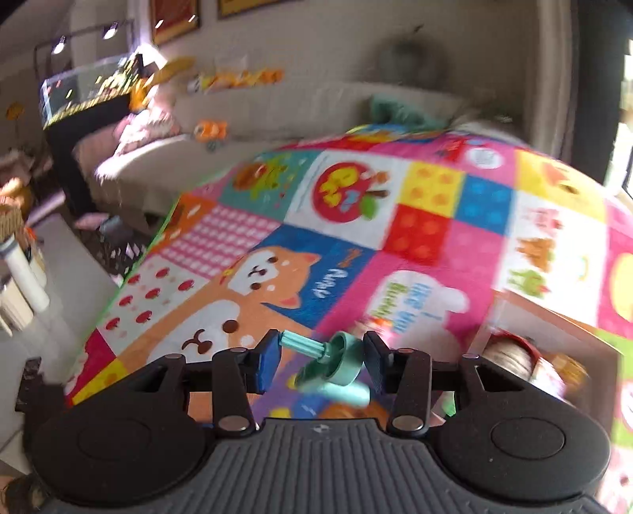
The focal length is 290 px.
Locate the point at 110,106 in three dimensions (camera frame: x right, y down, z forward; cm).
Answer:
(-159.4, -122.8, 156.2)

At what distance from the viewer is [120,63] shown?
1.551 meters

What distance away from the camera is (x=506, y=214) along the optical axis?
0.418 metres

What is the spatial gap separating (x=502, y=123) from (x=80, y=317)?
1390mm

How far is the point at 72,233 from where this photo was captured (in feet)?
2.799

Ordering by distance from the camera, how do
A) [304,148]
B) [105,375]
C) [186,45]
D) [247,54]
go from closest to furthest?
[105,375] < [304,148] < [247,54] < [186,45]

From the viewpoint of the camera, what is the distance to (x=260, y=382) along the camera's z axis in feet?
0.313

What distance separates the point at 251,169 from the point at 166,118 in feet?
5.057

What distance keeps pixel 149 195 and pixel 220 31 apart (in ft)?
4.062

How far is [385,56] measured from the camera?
1.015 m

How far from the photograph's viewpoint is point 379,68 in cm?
105.0

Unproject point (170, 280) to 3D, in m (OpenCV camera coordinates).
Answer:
(-0.265, 0.022, 0.473)

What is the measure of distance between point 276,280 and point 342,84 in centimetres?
105.3

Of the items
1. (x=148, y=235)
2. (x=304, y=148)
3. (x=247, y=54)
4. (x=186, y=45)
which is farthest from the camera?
(x=186, y=45)

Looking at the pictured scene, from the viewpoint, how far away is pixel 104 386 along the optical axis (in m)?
0.283

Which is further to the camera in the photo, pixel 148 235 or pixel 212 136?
pixel 212 136

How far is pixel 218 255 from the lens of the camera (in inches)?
20.28

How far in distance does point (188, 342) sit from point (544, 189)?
62.0cm

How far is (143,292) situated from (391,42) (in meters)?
1.345

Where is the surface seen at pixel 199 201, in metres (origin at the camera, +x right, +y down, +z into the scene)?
(-0.295, -0.163, 0.666)

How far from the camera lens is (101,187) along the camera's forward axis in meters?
1.438

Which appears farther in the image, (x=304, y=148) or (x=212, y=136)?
(x=212, y=136)

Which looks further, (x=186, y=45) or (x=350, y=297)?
(x=186, y=45)
